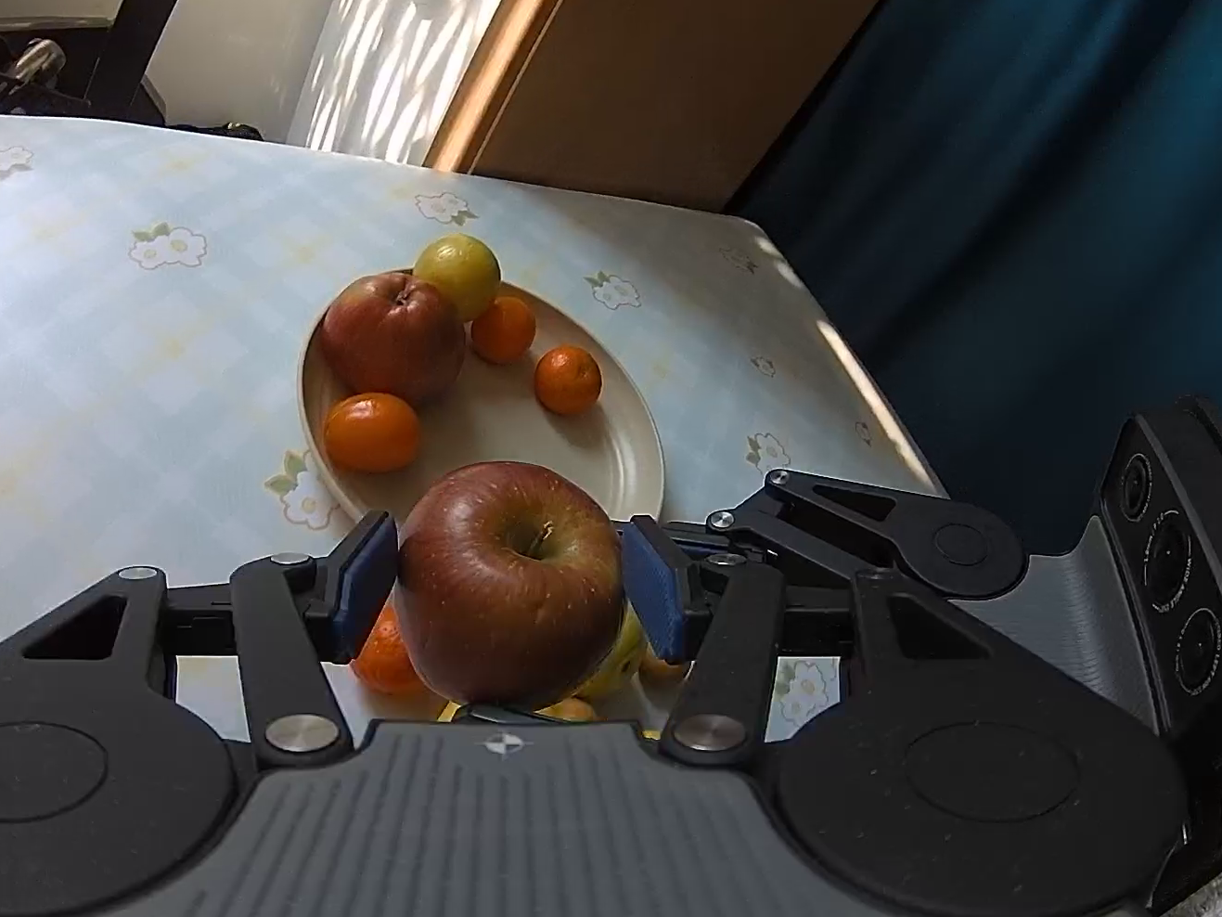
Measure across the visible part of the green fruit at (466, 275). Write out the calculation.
Actual span: about 4.3 cm
Edge pixels: (432, 243), (493, 300)
Span in the image = sqrt((493 - 432)^2 + (300 - 243)^2) = 83 px
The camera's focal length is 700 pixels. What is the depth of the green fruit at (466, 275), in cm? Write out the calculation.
Distance = focal length * actual span / span in the image = 700 * 4.3 / 83 = 36.3 cm
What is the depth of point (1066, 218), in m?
0.477
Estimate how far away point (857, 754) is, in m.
0.053
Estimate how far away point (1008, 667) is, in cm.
6.0
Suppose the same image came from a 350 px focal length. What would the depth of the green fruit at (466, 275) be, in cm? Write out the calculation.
Distance = focal length * actual span / span in the image = 350 * 4.3 / 83 = 18.1 cm
